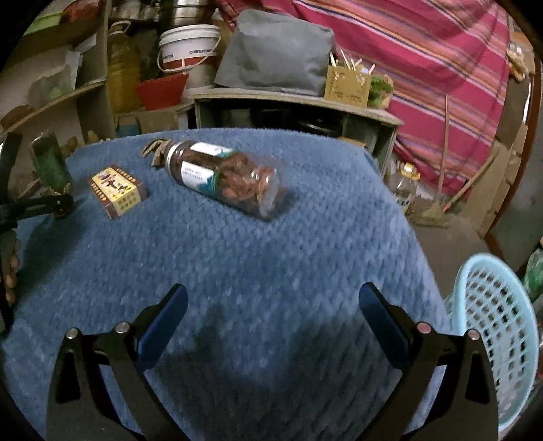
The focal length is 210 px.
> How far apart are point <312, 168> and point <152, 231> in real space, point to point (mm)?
218 mm.
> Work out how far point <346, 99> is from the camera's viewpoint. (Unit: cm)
59.0 cm.
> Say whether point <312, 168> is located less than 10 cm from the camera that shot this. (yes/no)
No.
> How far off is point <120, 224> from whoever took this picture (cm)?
19.1 cm.
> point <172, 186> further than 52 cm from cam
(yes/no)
No.
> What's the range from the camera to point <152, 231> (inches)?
7.4 in.
